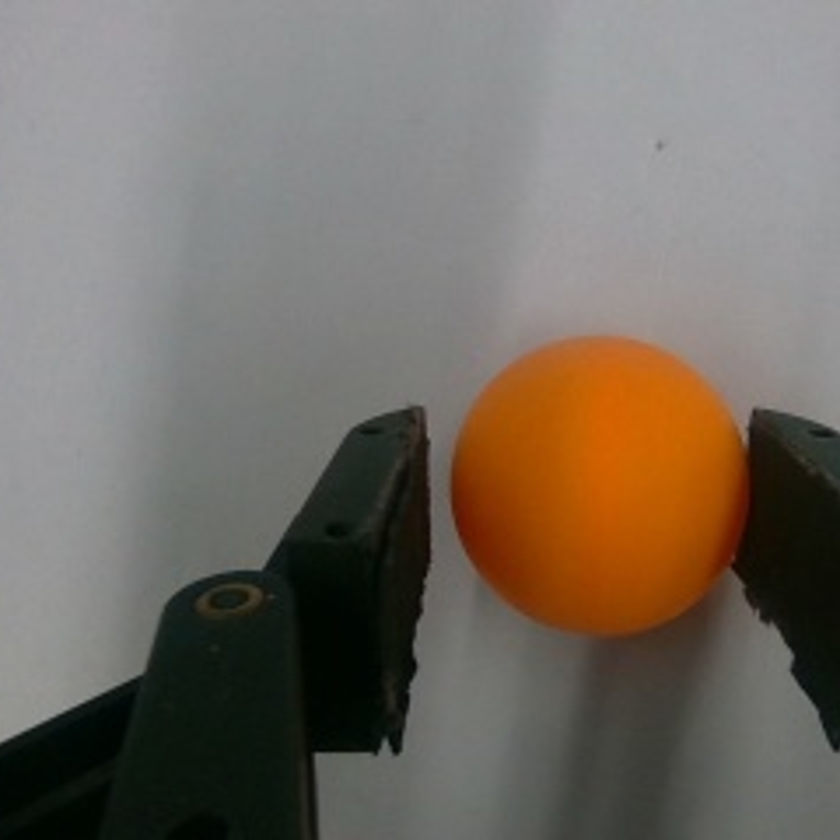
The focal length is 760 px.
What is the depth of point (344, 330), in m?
0.14
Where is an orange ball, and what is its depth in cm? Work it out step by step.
Pixel: (600, 463)
Endpoints: (453, 484), (747, 484)
Span in the image = 747 - 453 = 294 px
Physical span ≈ 3.5 cm
Distance = focal length · physical span / span in the image = 760 · 3.5 / 294 = 9.0 cm
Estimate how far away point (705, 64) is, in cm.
13.0
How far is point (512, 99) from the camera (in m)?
0.14
